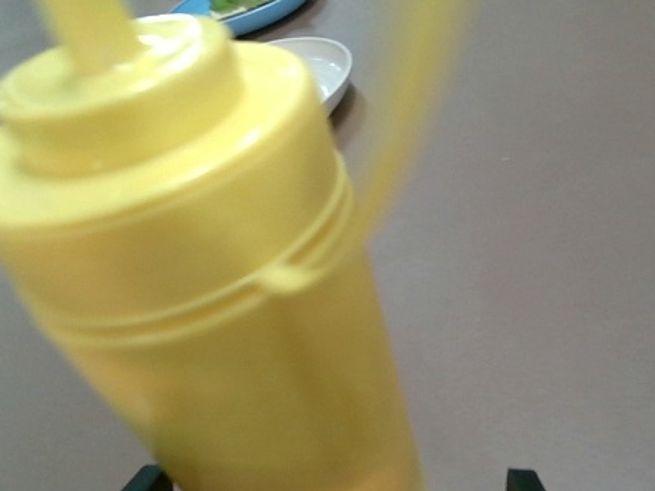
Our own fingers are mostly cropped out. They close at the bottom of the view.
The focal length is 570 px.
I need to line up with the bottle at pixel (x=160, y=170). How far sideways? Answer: left: 2.0 centimetres
